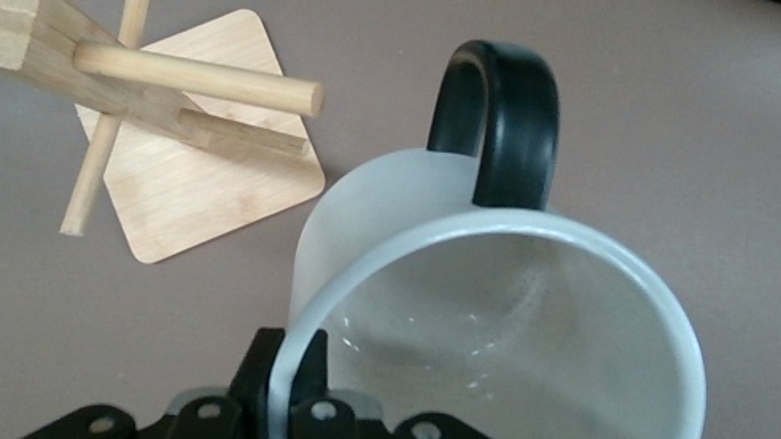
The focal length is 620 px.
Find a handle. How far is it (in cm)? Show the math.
Location: (498, 105)
Edge pixels: (484, 206), (504, 45)
Span in pixels = √((504 − 484)² + (206 − 45)²) = 162 px
True span ≈ 3.5 cm
Depth = focal length × true span ÷ span in pixels = 620 × 3.5 ÷ 162 = 13.4 cm
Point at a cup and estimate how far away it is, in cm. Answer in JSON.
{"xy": [470, 304], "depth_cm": 19.8}
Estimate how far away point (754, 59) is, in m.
0.513
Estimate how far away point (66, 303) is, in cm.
48.0
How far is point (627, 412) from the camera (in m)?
0.150
